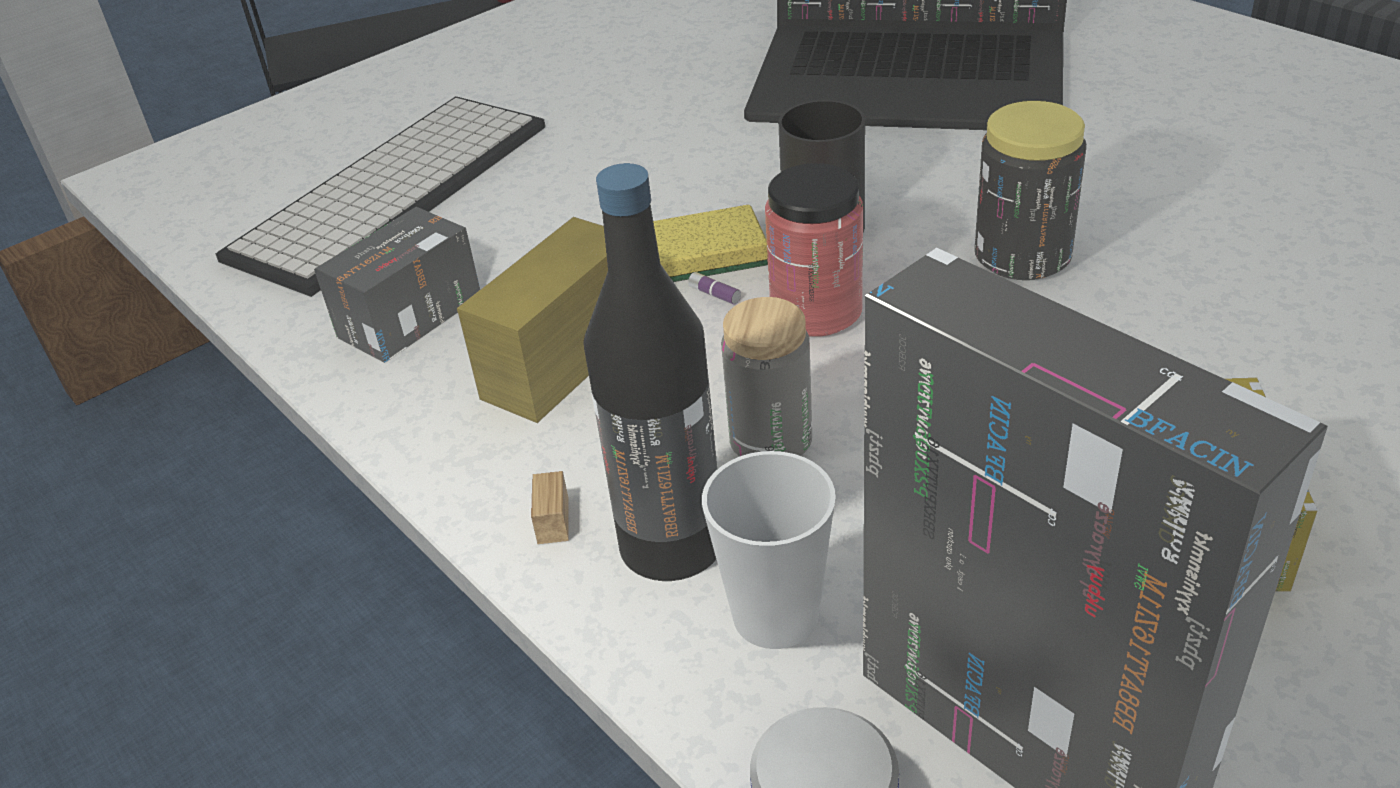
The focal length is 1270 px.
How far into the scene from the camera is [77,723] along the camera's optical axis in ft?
5.381

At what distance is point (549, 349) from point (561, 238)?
10.8 cm

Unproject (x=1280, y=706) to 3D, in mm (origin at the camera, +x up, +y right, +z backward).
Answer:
(-189, 352, -771)

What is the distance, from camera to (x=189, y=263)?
49.44 inches

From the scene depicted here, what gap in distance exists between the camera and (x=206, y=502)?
1.943m

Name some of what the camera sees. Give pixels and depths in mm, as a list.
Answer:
- bottle (649,392): 777 mm
- battery (714,288): 1132 mm

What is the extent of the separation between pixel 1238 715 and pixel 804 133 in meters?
0.647

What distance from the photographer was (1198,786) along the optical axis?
0.666m

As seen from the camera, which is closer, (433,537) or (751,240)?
(433,537)

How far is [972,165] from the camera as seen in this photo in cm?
128.1

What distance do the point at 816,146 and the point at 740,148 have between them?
0.239 metres

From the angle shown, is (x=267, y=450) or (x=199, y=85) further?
(x=199, y=85)

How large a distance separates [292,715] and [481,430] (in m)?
0.786

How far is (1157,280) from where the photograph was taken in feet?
3.640

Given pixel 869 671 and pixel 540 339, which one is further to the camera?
pixel 540 339

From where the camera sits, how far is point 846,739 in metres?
0.737

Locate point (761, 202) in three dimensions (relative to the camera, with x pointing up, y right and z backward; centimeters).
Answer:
(19.0, 6.1, -125.9)

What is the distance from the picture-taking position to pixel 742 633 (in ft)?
2.756
